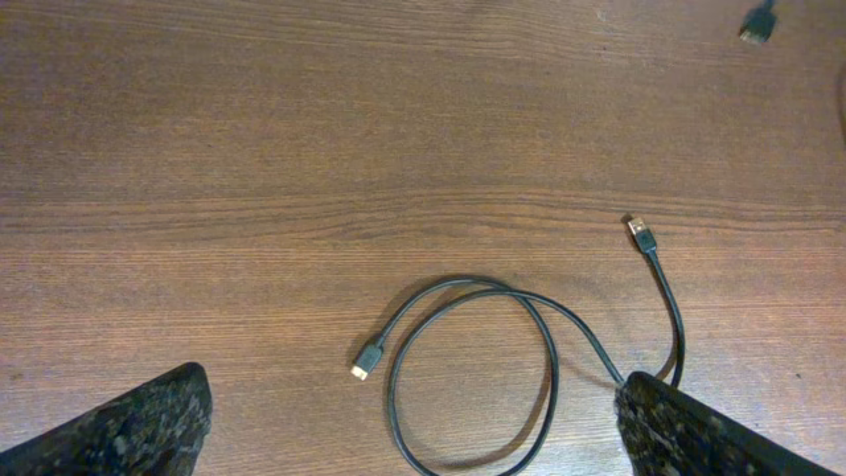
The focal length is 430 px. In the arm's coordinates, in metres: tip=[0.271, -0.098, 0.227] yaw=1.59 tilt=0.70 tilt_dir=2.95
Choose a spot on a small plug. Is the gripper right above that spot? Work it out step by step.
Small plug: pixel (368, 357)
Spot straight below the gripper: (367, 353)
Error right in the picture ~ 0.001 m
Error up in the picture ~ -0.003 m
Picture right, in the arm's axes = (cos(yaw), sin(yaw)) = (cos(1.59), sin(1.59)) = (-0.019, 1.000)
Picture up, in the arm's axes = (-sin(yaw), cos(yaw)) = (-1.000, -0.019)
Move = error right * picture right + error up * picture up = 0.001 * (-0.019, 1.000) + (-0.003) * (-1.000, -0.019) = (0.003, 0.001) m
New position = tip + move = (0.271, -0.098) + (0.003, 0.001) = (0.274, -0.097) m
Length of the move = sqrt(0.003**2 + 0.001**2) = 0.003 m
Lined up (within 0.02 m)? 0.003 < 0.02, so yes
